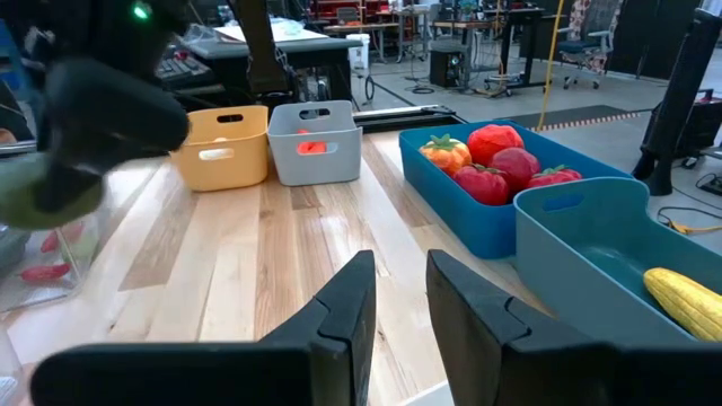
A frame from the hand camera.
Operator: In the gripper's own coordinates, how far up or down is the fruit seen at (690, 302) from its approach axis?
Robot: 10.7 centimetres down
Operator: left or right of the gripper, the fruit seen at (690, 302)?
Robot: Right
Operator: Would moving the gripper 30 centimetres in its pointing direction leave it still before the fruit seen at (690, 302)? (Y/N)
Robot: N
